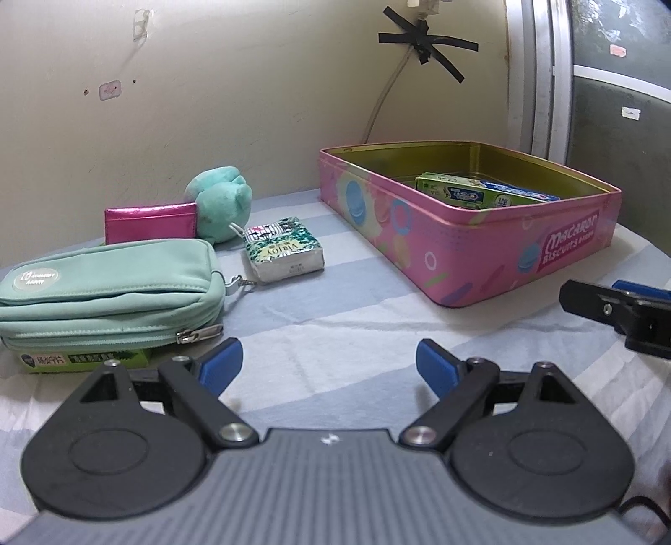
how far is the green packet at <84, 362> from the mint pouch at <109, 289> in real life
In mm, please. 56 mm
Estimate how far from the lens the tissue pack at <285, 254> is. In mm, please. 241 mm
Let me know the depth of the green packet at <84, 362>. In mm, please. 158 mm
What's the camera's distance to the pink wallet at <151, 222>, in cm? 26.6 cm
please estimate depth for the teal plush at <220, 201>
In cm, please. 29.3 cm
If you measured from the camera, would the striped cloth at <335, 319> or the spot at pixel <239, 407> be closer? The spot at pixel <239, 407>
